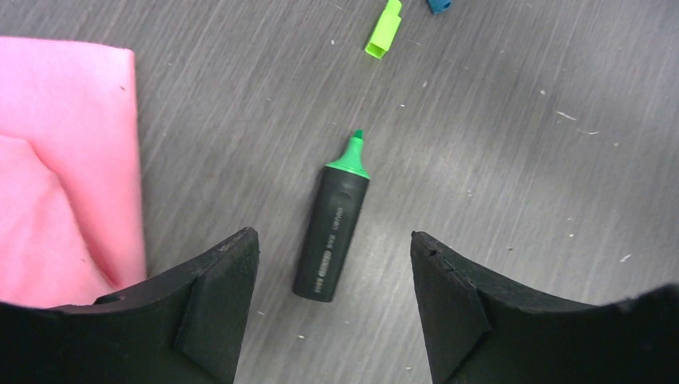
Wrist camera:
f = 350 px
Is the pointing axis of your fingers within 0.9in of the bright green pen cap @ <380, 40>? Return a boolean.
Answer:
False
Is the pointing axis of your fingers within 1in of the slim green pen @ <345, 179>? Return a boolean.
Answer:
True
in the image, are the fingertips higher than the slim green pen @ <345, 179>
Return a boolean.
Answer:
False.
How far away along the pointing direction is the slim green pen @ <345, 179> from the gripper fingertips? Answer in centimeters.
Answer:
The forward offset of the slim green pen @ <345, 179> from the gripper's fingertips along the gripper's pointing direction is 4.5cm.
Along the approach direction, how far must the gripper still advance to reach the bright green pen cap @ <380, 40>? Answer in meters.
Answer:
The approach-axis offset between the TCP and the bright green pen cap @ <380, 40> is 0.118m.
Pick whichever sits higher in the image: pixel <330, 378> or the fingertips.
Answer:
The fingertips are higher in the image.
